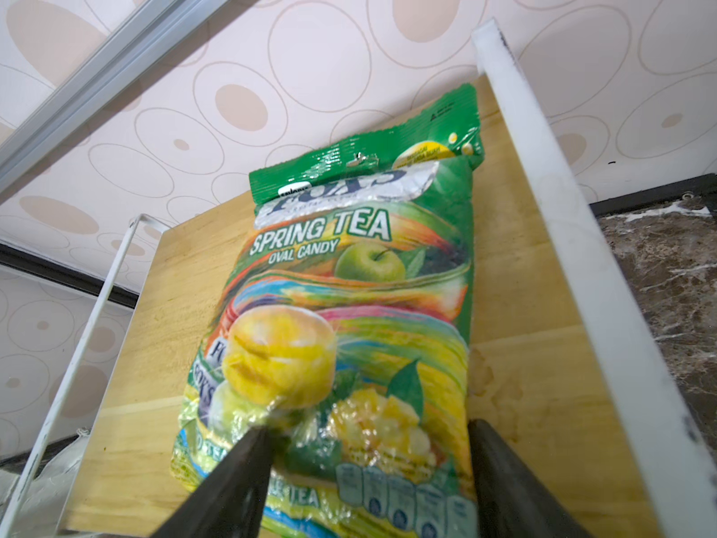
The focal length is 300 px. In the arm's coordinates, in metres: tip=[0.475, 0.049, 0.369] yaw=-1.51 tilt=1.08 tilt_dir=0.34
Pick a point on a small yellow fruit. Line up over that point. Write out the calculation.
Small yellow fruit: at (281, 352)
Spot straight below the gripper: (366, 438)
Offset right in the picture ≈ -0.017 m
Offset up in the picture ≈ 0.021 m
Picture right, in the arm's axes = (cos(yaw), sin(yaw)) = (cos(-1.51), sin(-1.51)) = (0.061, -0.998)
Picture up, in the arm's axes = (-sin(yaw), cos(yaw)) = (0.998, 0.061)
Move = offset right × picture right + offset up × picture up = -0.017 × (0.061, -0.998) + 0.021 × (0.998, 0.061) = (0.020, 0.018) m
New position = tip + move = (0.475, 0.049) + (0.020, 0.018) = (0.495, 0.067) m
Length of the move = √(0.020² + 0.018²) = 0.027 m
Lined up already (within 0.02 m)? 0.027 ≥ 0.02, so no
